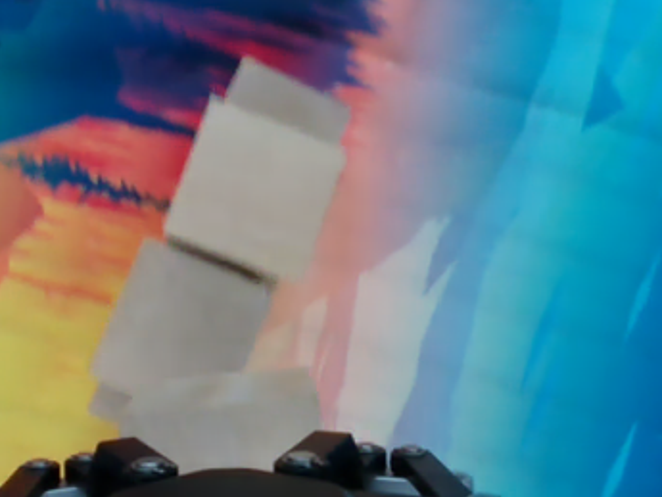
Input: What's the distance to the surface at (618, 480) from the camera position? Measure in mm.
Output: Somewhere near 510 millimeters.
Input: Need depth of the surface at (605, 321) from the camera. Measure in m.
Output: It's about 0.509 meters away.
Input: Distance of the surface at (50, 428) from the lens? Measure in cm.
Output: Approximately 45.4 centimeters.
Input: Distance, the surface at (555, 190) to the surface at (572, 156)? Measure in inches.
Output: Roughly 0.9 inches.
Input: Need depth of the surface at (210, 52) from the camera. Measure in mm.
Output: The depth is 467 millimeters.
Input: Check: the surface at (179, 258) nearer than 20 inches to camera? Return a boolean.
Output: True
